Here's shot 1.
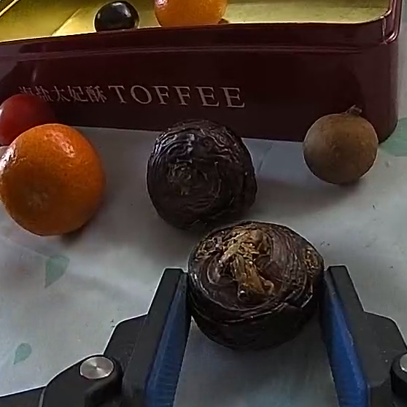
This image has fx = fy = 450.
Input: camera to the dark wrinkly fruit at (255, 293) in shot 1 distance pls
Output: around 105 millimetres
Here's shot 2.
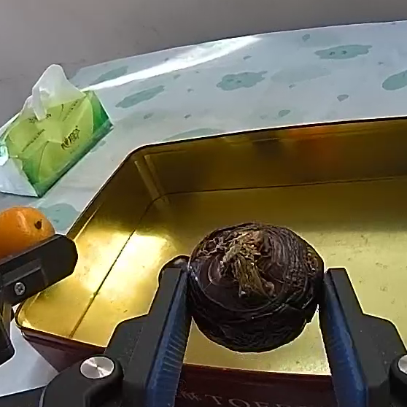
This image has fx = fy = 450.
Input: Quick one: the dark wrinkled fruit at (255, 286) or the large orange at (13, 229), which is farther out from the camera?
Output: the large orange
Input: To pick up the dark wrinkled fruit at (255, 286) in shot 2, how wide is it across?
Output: around 33 millimetres
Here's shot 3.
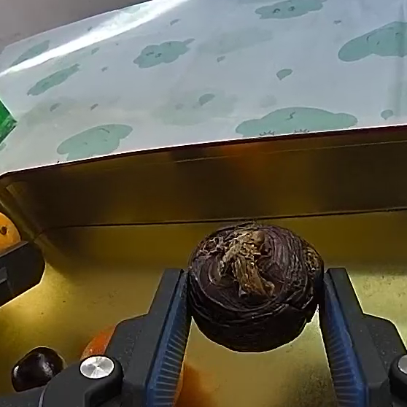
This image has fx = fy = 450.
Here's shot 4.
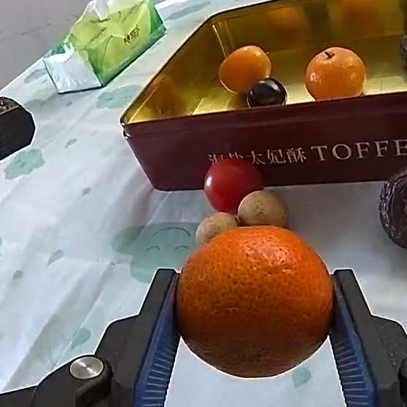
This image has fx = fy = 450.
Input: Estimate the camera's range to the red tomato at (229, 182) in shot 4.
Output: around 228 millimetres
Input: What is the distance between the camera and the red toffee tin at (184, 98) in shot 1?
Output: around 175 millimetres
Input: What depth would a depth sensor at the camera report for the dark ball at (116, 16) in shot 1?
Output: around 246 millimetres
